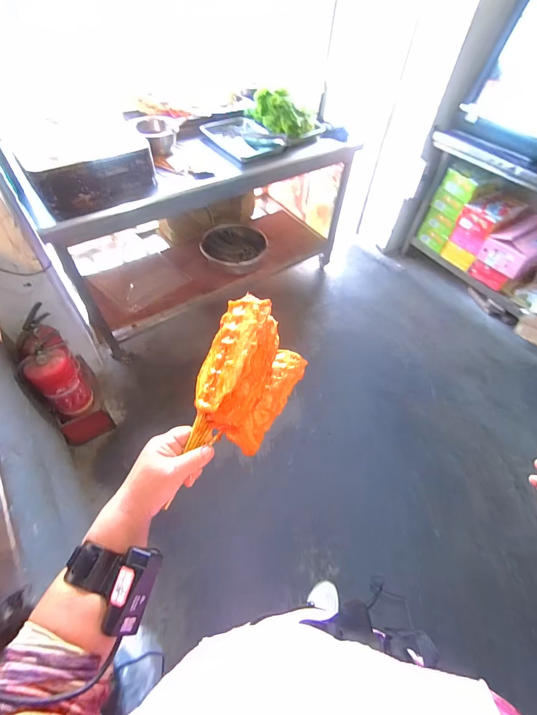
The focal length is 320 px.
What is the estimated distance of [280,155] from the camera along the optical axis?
142.8 cm

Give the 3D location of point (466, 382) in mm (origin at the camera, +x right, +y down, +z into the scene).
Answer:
(1088, 140, 1772)

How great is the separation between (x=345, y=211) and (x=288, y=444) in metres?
1.851

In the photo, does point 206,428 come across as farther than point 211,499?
No

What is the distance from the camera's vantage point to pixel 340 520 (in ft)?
4.261

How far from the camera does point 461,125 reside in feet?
5.510

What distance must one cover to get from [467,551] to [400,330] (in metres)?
1.126

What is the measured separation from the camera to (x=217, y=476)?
1.364 metres

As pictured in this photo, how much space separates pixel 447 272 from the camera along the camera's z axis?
7.186ft

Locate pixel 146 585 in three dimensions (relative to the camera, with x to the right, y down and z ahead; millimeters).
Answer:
(-117, 219, 310)

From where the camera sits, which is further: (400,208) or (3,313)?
(400,208)

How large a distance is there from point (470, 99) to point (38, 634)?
238.7cm

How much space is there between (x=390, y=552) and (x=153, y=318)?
1.489 meters

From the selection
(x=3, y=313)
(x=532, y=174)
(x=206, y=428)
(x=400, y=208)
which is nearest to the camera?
(x=206, y=428)

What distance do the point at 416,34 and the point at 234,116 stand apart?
0.998 m

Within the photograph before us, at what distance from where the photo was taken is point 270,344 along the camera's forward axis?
427 mm

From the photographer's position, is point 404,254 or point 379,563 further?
point 404,254

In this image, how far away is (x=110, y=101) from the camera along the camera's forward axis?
145.7 cm

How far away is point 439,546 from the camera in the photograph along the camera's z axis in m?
1.274

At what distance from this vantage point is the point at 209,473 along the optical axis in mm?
1363

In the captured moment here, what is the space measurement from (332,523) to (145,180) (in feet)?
4.942

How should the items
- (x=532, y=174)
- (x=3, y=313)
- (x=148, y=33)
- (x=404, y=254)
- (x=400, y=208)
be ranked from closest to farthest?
(x=3, y=313) → (x=148, y=33) → (x=532, y=174) → (x=400, y=208) → (x=404, y=254)

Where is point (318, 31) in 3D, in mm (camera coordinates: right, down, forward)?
(224, -1468, 1454)
